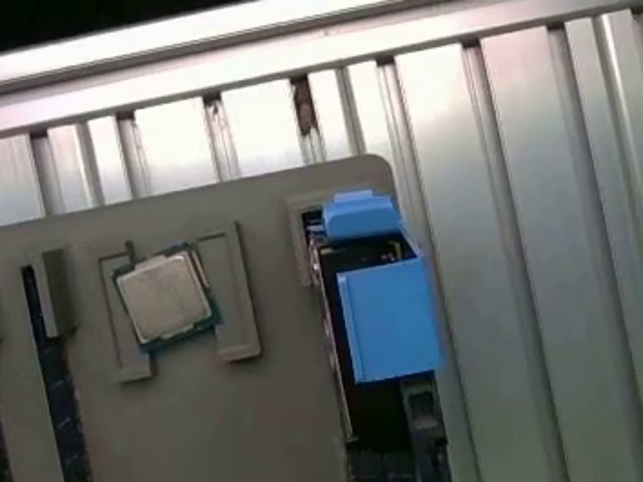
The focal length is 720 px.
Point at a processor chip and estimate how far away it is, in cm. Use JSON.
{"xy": [164, 291], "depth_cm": 30.1}
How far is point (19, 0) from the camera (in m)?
1.076
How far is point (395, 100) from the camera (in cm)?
32.7
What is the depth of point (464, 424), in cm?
32.7
